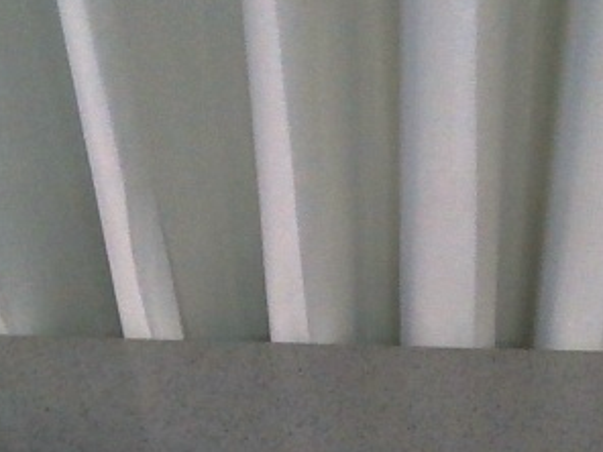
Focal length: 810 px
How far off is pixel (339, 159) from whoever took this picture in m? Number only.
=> 0.615
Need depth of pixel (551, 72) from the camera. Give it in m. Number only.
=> 0.579
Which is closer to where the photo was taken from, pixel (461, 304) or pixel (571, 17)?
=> pixel (571, 17)
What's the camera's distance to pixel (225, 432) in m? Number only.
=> 0.555
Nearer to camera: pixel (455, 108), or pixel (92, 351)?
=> pixel (455, 108)
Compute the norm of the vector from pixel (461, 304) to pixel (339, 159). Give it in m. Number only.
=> 0.149
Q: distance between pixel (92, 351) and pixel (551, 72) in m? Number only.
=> 0.415
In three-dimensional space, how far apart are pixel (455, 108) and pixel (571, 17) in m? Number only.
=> 0.098
